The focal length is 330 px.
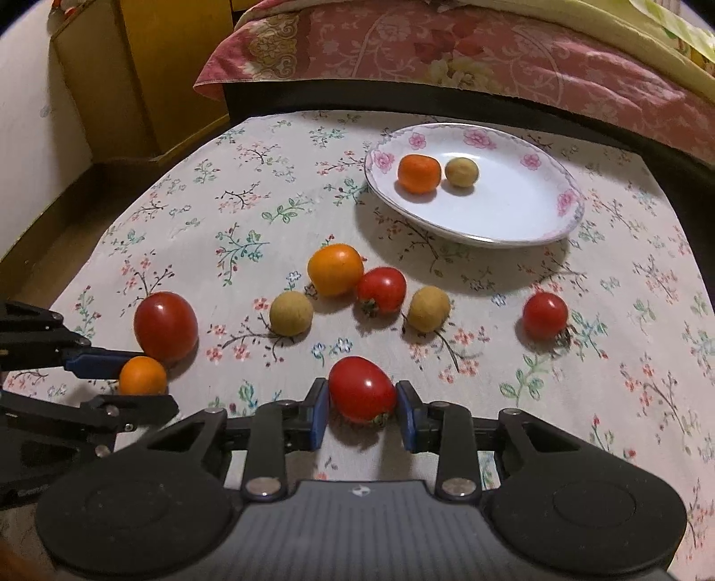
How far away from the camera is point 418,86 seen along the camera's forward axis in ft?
1.08

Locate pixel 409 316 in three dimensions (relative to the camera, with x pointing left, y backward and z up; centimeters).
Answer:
(-2.8, -19.0, -0.3)

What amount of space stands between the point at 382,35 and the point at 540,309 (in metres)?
0.36

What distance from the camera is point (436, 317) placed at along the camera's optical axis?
18.3 centimetres

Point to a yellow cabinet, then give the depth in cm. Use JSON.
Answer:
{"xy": [147, 67], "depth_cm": 49.2}

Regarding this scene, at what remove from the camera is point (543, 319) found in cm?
17.4

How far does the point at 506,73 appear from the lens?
27.6 centimetres

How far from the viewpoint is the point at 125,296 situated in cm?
22.1

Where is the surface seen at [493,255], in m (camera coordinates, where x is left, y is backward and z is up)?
(-0.096, -0.226, 0.040)

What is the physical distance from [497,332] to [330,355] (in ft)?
0.33

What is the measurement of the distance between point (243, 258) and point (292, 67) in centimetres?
31.8

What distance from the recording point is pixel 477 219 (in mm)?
243

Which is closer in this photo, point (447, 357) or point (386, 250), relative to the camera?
point (447, 357)

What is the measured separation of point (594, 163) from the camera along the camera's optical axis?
293mm

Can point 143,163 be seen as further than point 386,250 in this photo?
Yes

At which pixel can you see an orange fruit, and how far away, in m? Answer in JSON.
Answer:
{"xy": [335, 269], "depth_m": 0.196}

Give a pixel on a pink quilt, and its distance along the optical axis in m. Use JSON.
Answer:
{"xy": [446, 49], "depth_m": 0.286}

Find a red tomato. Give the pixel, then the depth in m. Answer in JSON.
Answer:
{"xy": [361, 389], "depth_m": 0.131}

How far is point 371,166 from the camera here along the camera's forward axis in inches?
9.83

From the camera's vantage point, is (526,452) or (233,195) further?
(233,195)

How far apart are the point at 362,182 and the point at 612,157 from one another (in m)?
0.30
